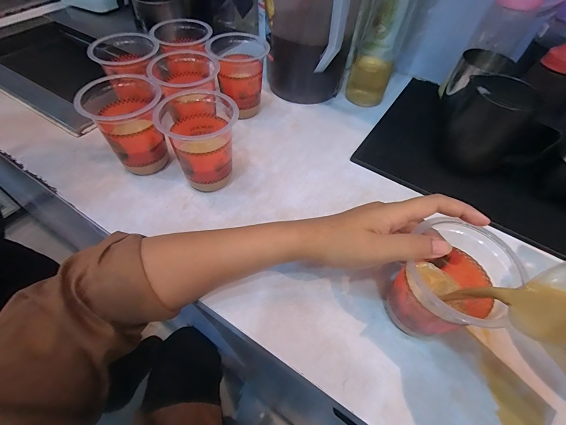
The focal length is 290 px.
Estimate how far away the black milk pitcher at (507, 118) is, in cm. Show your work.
Opposite edges: (441, 136), (560, 136)
Real size ≈ 16.6 cm
Size in the image = 560 − 441 = 119 px
Distance = focal length × real size / size in the image = 290 × 16.6 / 119 = 40.5 cm
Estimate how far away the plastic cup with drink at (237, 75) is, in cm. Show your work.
Opposite edges: (239, 32), (239, 118)
Real size ≈ 13.5 cm
Size in the image = 118 − 32 = 86 px
Distance = focal length × real size / size in the image = 290 × 13.5 / 86 = 45.5 cm
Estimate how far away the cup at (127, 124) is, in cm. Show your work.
Opposite edges: (135, 74), (135, 174)
Real size ≈ 12.9 cm
Size in the image = 174 − 74 = 100 px
Distance = focal length × real size / size in the image = 290 × 12.9 / 100 = 37.4 cm
